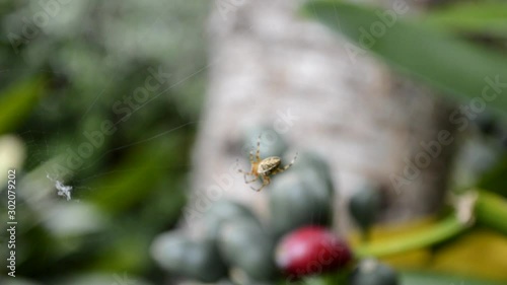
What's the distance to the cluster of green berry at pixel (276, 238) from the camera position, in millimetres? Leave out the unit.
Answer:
362
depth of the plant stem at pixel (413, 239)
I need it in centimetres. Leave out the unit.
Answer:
39.6
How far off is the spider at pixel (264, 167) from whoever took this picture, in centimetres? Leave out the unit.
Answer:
33.8
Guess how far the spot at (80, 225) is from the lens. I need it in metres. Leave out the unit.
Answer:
0.568
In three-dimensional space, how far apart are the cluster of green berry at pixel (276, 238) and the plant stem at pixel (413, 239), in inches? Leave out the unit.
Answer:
2.2
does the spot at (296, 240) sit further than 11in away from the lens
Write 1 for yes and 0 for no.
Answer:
1
